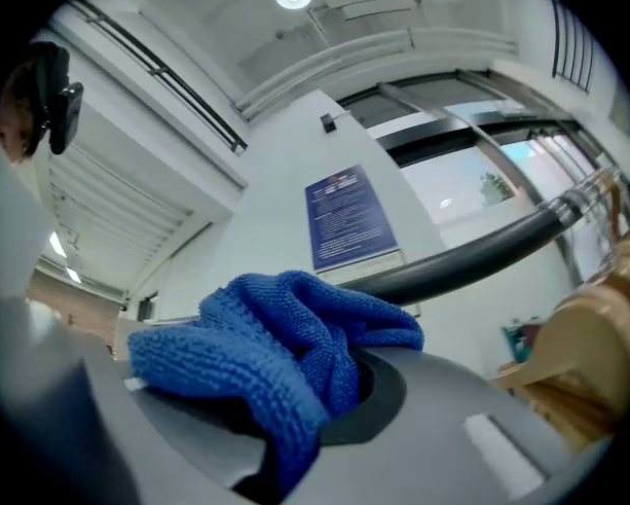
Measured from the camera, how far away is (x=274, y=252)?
70.8 centimetres

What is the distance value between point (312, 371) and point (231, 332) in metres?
0.04

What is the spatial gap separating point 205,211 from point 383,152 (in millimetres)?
1238

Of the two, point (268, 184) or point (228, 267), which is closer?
point (228, 267)

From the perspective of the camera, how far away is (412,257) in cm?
42.8

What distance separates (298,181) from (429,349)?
0.93 meters

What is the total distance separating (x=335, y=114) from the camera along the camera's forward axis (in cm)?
103.3

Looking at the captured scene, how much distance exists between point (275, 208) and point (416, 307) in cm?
78.9

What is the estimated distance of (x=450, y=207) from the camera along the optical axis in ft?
2.51

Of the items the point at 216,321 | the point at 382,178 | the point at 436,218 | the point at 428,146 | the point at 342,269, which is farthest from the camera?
the point at 428,146

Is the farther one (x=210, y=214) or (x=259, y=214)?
(x=210, y=214)

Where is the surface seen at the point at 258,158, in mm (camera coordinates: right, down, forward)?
(-538, -889, 1308)

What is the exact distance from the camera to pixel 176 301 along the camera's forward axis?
3.555 ft

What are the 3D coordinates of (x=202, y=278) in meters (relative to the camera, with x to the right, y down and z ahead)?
(-0.799, 0.182, 0.968)

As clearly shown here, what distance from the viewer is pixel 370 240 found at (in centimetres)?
51.1

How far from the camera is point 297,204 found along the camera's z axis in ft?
2.50

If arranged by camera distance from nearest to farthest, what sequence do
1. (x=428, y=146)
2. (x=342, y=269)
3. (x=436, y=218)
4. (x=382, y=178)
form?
(x=342, y=269)
(x=382, y=178)
(x=436, y=218)
(x=428, y=146)

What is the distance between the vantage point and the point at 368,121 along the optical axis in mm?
1736

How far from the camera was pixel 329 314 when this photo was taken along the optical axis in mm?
80

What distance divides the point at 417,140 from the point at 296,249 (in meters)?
1.20

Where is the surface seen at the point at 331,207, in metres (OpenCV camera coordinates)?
(0.070, -0.193, 0.645)

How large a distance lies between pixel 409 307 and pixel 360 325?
400 millimetres

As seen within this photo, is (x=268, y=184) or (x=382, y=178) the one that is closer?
(x=382, y=178)
